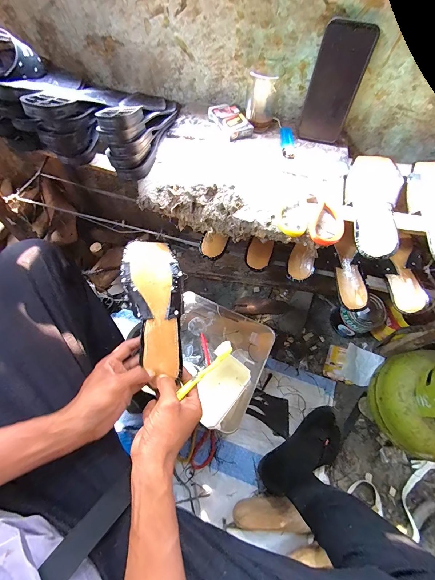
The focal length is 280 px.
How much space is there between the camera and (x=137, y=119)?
430mm

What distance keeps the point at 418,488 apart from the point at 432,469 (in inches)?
2.51

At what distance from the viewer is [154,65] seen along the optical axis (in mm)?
532

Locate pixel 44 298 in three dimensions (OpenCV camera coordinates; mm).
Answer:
(-269, 14, 427)

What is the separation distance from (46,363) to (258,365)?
1.251 ft

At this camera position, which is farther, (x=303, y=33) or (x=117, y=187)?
(x=117, y=187)

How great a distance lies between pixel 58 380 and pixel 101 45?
0.600 m

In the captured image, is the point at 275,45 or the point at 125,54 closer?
the point at 275,45

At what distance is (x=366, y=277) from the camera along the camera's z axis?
23.06 inches

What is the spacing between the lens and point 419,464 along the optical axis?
2.353 ft

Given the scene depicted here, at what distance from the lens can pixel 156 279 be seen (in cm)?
43.9

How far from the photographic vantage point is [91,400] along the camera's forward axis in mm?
334

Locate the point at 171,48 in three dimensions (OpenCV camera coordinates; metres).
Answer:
(-0.082, -0.436, 0.497)

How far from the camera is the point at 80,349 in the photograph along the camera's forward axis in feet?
1.413

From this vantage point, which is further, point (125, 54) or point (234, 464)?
point (234, 464)

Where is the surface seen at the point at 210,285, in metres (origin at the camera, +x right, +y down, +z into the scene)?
(-0.025, -0.015, 0.907)

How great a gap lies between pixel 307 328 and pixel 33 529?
76.2 centimetres

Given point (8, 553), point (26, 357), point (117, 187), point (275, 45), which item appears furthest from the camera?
point (117, 187)

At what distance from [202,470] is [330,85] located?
886mm

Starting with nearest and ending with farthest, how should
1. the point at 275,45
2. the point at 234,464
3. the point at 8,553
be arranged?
the point at 8,553, the point at 275,45, the point at 234,464

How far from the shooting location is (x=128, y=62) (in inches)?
20.94

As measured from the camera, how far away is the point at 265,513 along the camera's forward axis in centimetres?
63.1

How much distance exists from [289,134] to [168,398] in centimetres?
51.0
